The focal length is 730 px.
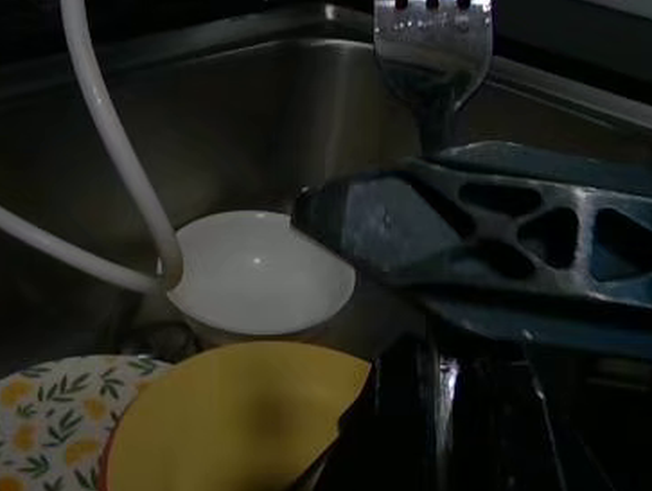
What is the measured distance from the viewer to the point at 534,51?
0.594 m

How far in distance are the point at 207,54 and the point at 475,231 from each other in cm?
46.2

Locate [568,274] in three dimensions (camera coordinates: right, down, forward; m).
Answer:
(0.033, 0.004, 0.097)

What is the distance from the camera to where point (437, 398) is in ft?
0.304

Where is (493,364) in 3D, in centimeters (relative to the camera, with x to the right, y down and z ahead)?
(2.2, 1.5, 9.2)

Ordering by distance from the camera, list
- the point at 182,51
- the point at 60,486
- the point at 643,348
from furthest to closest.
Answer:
1. the point at 182,51
2. the point at 60,486
3. the point at 643,348

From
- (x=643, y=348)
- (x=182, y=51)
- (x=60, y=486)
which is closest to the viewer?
(x=643, y=348)

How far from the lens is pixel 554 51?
1.959 feet

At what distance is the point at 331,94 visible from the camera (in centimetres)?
62.1

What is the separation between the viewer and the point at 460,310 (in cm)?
10.4

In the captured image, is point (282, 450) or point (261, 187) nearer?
point (282, 450)

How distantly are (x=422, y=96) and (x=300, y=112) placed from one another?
0.509m

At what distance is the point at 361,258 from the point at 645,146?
494 mm

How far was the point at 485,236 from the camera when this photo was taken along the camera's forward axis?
10.3 cm

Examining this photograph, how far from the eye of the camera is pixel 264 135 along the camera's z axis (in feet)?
1.989

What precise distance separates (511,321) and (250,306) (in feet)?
1.487

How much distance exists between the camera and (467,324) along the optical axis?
0.106 metres

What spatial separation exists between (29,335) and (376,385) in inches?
17.41

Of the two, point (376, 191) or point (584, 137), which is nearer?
point (376, 191)

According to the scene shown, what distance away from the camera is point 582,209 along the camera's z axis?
0.098 meters

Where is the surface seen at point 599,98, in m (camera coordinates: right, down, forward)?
(0.219, -0.118, 0.560)

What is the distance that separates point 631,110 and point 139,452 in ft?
1.414

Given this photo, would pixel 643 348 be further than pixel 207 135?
No
